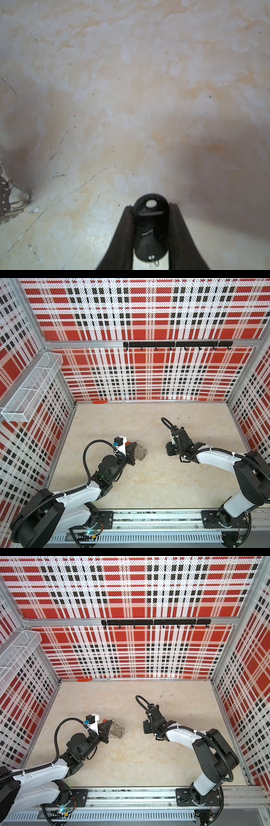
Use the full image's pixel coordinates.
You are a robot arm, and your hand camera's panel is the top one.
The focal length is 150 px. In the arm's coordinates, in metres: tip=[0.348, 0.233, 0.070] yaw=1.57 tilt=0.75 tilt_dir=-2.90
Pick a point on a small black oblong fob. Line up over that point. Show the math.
Small black oblong fob: at (150, 230)
Where the gripper would land: (148, 218)
Error right in the image ≈ 0.003 m
Error up in the image ≈ -0.003 m
Image right, in the arm's axes = (cos(yaw), sin(yaw)) = (cos(1.57), sin(1.57)) = (0.001, 1.000)
Image up, in the arm's axes = (-sin(yaw), cos(yaw)) = (-1.000, 0.001)
Move = error right · image right + error up · image up = 0.003 · (0.001, 1.000) + (-0.003) · (-1.000, 0.001) = (0.003, 0.003) m
Goal = tip + move = (0.348, 0.233) + (0.003, 0.003) = (0.351, 0.236) m
Length of the move = √(0.003² + 0.003²) = 0.004 m
Lined up before the move (within 0.02 m)? 0.004 < 0.02, so yes
